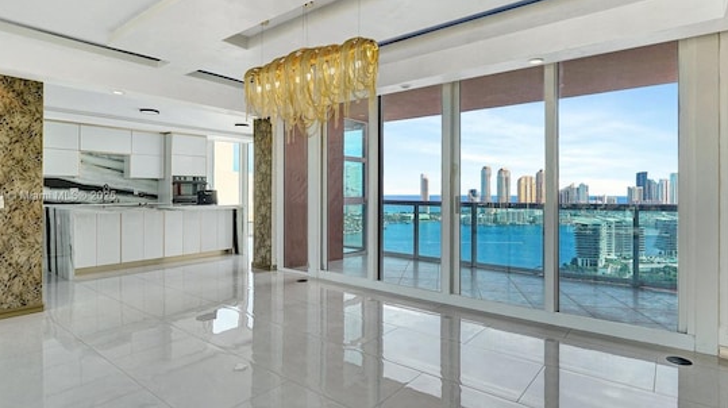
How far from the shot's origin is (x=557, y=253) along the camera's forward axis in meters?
3.67

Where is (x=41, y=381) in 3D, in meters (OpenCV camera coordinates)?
(-2.10, 1.15, 2.66)

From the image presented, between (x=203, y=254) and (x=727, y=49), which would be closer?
(x=727, y=49)

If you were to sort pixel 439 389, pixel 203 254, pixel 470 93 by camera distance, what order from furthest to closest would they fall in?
pixel 203 254 > pixel 470 93 > pixel 439 389

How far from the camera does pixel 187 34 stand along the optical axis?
3.35 meters

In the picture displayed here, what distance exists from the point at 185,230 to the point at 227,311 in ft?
11.5

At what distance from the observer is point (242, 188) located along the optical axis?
984cm

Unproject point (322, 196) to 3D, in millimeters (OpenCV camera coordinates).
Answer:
(-596, -110, 5695)

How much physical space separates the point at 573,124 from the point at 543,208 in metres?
0.81

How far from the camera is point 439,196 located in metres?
4.48

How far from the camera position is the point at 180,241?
708 cm

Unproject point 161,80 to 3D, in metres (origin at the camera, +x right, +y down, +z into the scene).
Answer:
(-2.38, -1.46, 4.70)

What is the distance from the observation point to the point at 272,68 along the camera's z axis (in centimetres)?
297

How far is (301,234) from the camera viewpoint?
617 cm

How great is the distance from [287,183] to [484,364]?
166 inches

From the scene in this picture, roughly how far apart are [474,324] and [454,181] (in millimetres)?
1523

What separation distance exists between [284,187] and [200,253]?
2.41 m

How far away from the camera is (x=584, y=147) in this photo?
11.6 ft

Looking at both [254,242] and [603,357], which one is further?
[254,242]

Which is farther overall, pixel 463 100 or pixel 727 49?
pixel 463 100

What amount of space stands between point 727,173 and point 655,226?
0.63 meters

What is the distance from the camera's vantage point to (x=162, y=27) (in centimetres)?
322

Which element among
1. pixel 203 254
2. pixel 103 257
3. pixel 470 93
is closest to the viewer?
pixel 470 93
